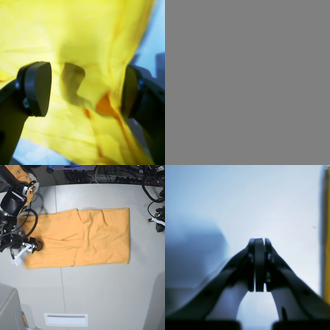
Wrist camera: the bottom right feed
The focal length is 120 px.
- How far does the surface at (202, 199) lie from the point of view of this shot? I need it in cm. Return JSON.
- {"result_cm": 19.0}
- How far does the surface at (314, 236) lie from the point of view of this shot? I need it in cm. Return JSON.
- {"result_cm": 18.7}
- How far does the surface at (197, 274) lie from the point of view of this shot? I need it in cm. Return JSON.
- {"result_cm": 17.6}
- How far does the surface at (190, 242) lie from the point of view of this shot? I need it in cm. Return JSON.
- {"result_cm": 18.2}
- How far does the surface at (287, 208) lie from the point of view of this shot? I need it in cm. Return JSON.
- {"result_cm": 19.3}
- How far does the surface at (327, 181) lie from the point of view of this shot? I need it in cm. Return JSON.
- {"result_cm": 20.0}
